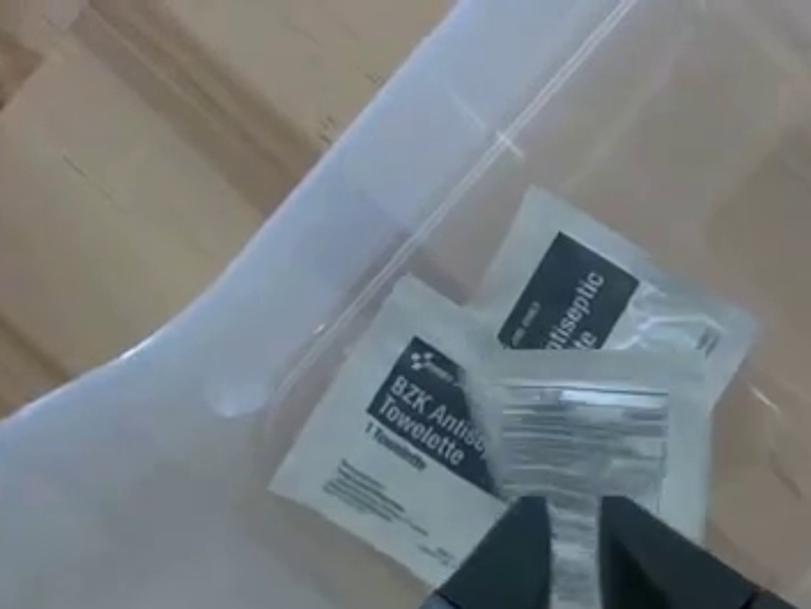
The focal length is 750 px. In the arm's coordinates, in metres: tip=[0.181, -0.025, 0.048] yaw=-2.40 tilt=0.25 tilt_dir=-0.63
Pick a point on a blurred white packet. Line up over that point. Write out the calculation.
Blurred white packet: at (591, 428)
Spot straight below the gripper: (581, 471)
Offset right in the image ≈ 0.002 m
Offset up in the image ≈ 0.009 m
Image right, in the arm's axes = (cos(yaw), sin(yaw)) = (cos(-2.40), sin(-2.40)) = (-0.737, -0.675)
Image up, in the arm's axes = (-sin(yaw), cos(yaw)) = (0.675, -0.737)
Move = offset right * image right + offset up * image up = 0.002 * (-0.737, -0.675) + 0.009 * (0.675, -0.737) = (0.005, -0.008) m
Target = tip + move = (0.181, -0.025) + (0.005, -0.008) = (0.186, -0.033) m
Length of the move = sqrt(0.005^2 + (-0.008)^2) = 0.009 m
Lined up to begin with (within 0.02 m)? 0.009 < 0.02, so yes
